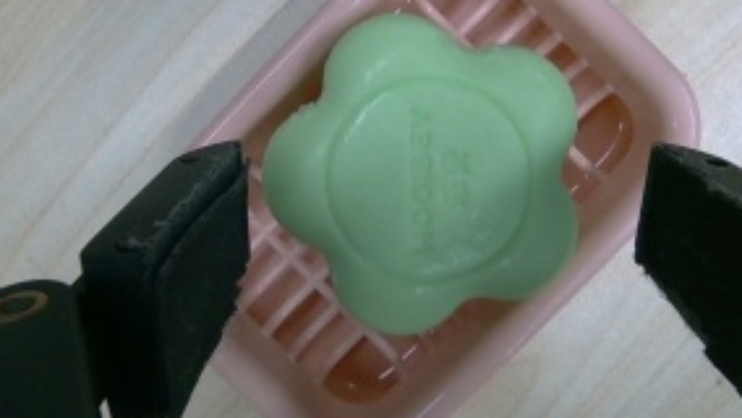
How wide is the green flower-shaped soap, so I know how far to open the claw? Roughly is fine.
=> 6 cm, roughly.
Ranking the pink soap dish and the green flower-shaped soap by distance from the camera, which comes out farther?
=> Looks like the pink soap dish.
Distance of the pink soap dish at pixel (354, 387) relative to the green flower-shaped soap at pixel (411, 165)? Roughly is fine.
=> About 7 cm apart.
